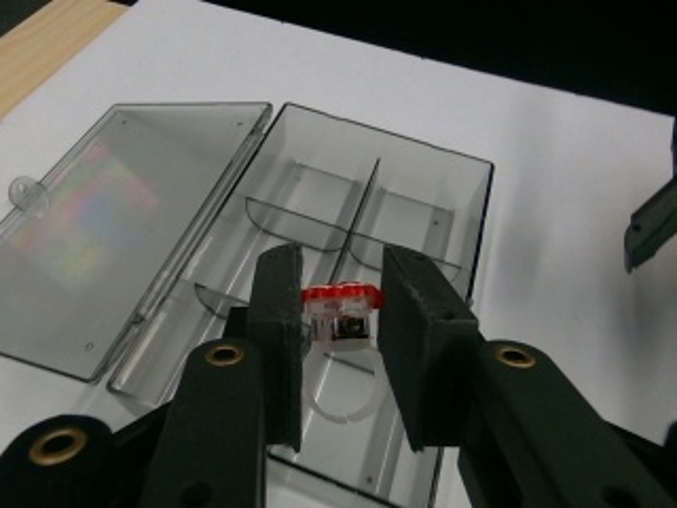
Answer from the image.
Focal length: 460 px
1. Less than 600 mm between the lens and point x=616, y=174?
Yes.
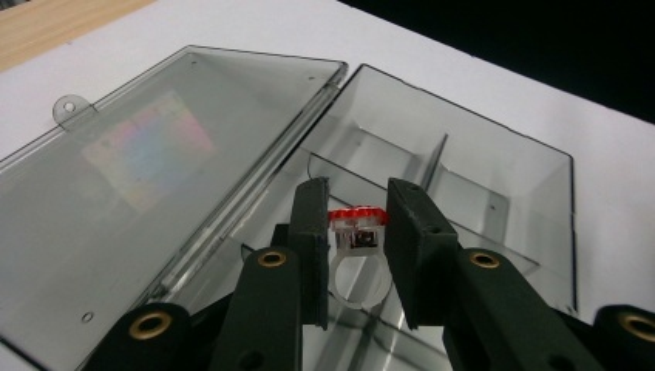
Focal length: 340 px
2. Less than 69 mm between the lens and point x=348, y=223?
No.
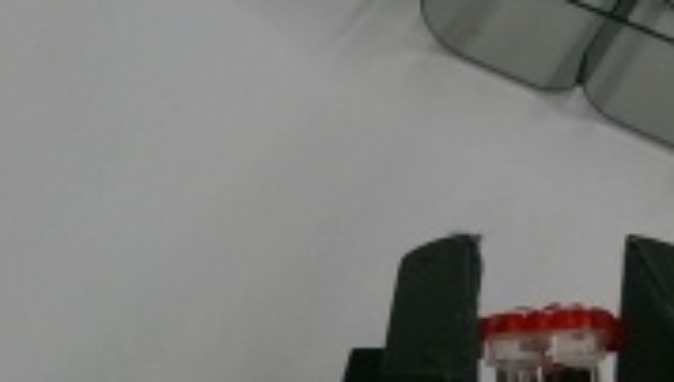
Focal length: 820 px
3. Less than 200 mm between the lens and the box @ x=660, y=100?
No.
